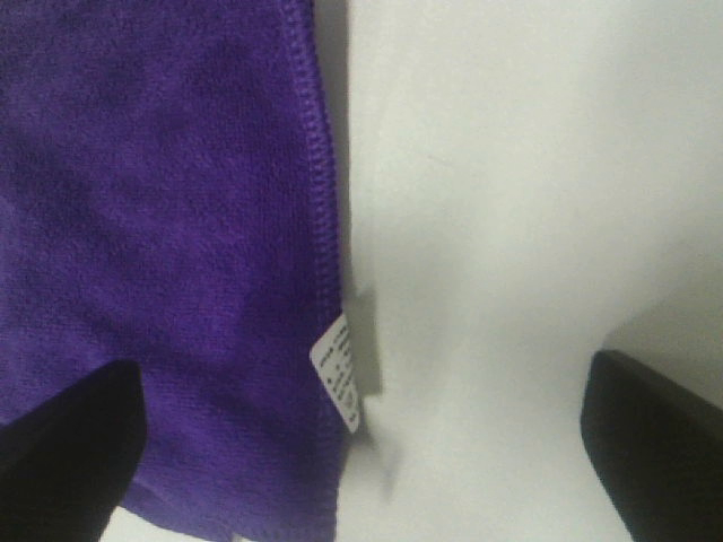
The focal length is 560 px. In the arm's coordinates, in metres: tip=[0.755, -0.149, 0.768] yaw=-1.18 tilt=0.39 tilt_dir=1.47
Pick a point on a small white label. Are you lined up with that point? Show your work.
Small white label: pixel (341, 383)
Going straight down, the gripper lands at: (377, 379)
Offset right in the image ~ -0.006 m
Offset up in the image ~ 0.002 m
Image right, in the arm's axes = (cos(yaw), sin(yaw)) = (cos(-1.18), sin(-1.18)) = (0.381, -0.925)
Image up, in the arm's axes = (-sin(yaw), cos(yaw)) = (0.925, 0.381)
Move = offset right * image right + offset up * image up = -0.006 * (0.381, -0.925) + 0.002 * (0.925, 0.381) = (0.000, 0.006) m
Goal = tip + move = (0.755, -0.149) + (0.000, 0.006) = (0.755, -0.143) m
Length of the move = sqrt(0.000**2 + 0.006**2) = 0.006 m
Lined up (within 0.02 m)? 0.006 < 0.02, so yes
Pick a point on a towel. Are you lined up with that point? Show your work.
Towel: pixel (158, 259)
Going straight down, the gripper lands at: (377, 379)
Offset right in the image ~ -0.056 m
Offset up in the image ~ 0.025 m
Image right, in the arm's axes = (cos(yaw), sin(yaw)) = (cos(-1.18), sin(-1.18)) = (0.381, -0.925)
Image up, in the arm's axes = (-sin(yaw), cos(yaw)) = (0.925, 0.381)
Move = offset right * image right + offset up * image up = -0.056 * (0.381, -0.925) + 0.025 * (0.925, 0.381) = (0.002, 0.061) m
Goal = tip + move = (0.755, -0.149) + (0.002, 0.061) = (0.757, -0.088) m
Length of the move = sqrt(0.002**2 + 0.061**2) = 0.061 m
Lined up (within 0.02 m)? 0.061 >= 0.02, so no
